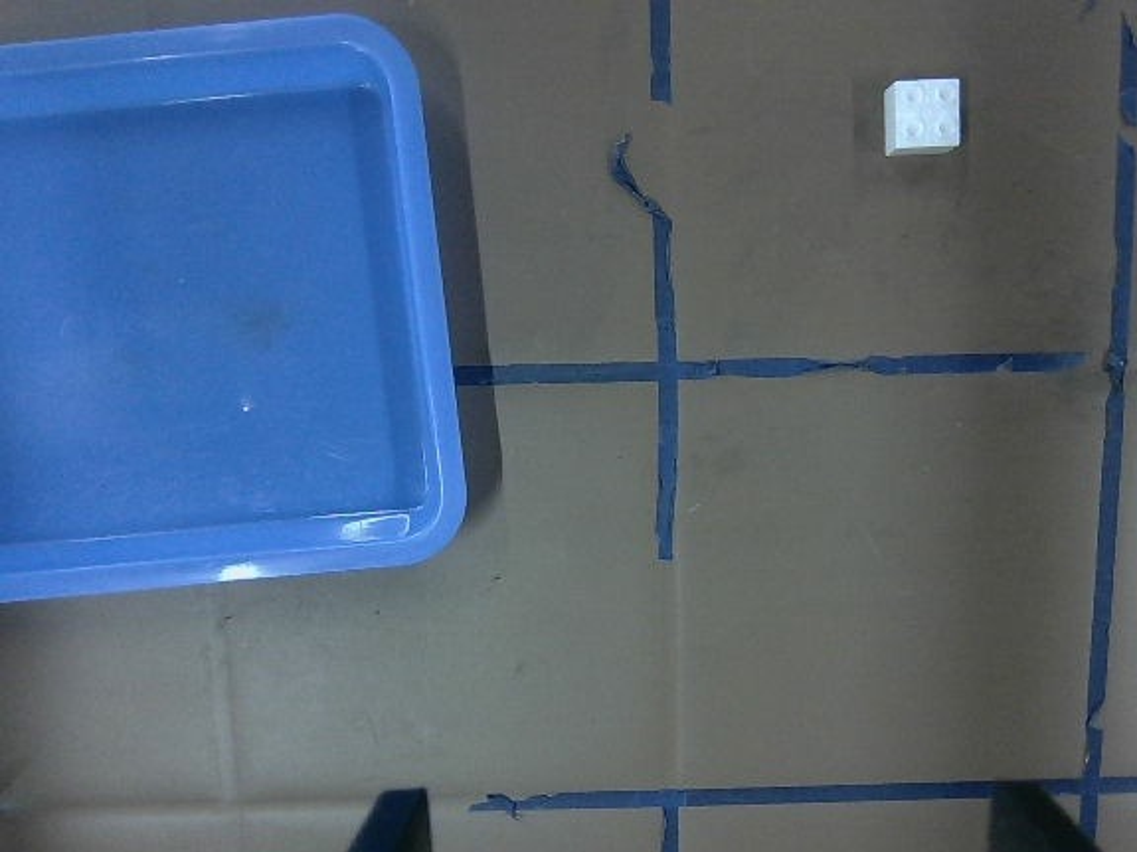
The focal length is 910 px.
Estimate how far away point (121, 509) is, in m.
0.49
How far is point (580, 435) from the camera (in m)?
0.48
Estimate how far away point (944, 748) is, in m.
0.51
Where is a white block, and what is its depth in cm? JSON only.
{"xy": [920, 107], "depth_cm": 44.1}
